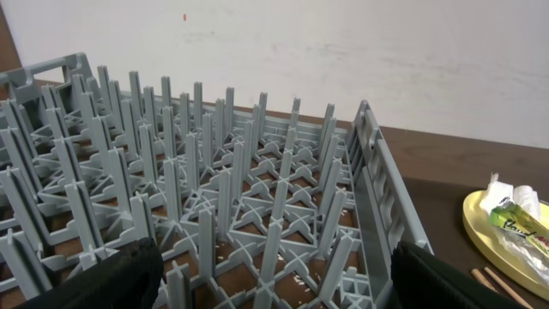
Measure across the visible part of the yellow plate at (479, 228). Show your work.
Actual size ≈ 12.8 cm
Opposite edges: (466, 197), (525, 288)
Size in the image = √((525 - 466)² + (288 - 197)²) = 108 px
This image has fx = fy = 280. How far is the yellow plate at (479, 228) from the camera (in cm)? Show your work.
Depth = focal length × actual size / size in the image = 280 × 12.8 / 108 = 33.2 cm
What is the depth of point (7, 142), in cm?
26.6
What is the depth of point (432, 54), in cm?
54.9
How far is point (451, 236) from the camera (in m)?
0.348
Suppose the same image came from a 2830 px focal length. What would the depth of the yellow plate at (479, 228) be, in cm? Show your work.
Depth = focal length × actual size / size in the image = 2830 × 12.8 / 108 = 335.4 cm
